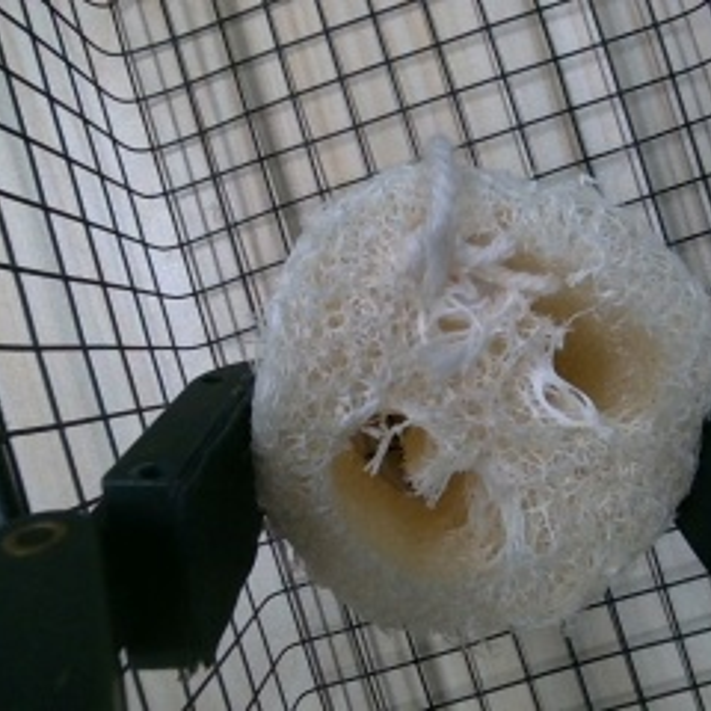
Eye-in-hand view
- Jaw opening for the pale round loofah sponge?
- 51 mm.
